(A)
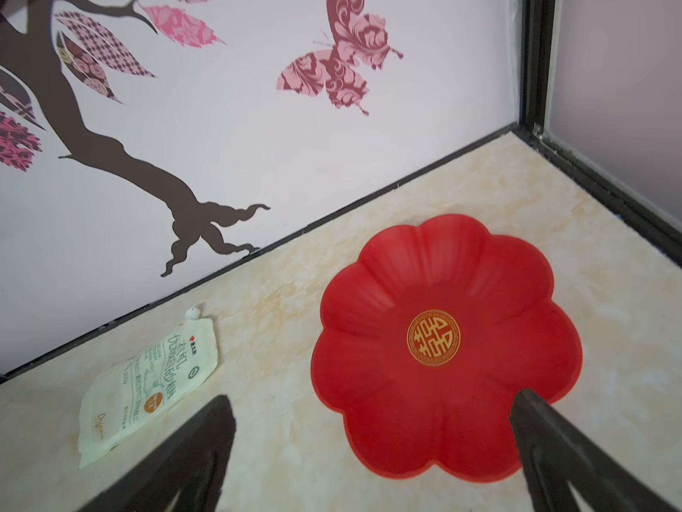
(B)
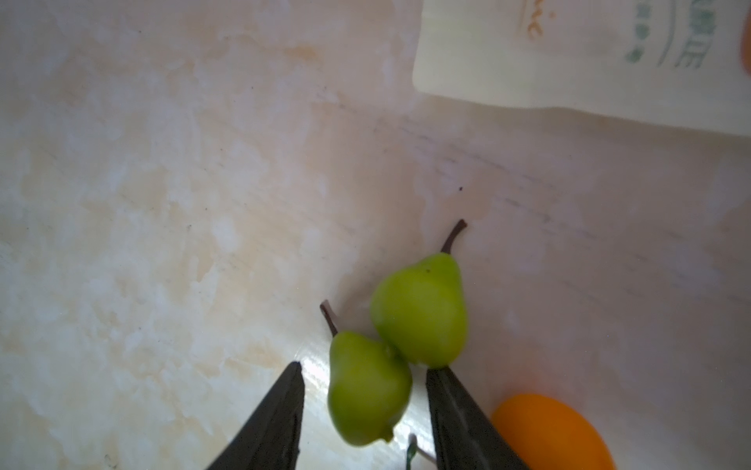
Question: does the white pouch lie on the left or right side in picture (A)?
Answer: left

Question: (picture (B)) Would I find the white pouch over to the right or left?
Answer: right

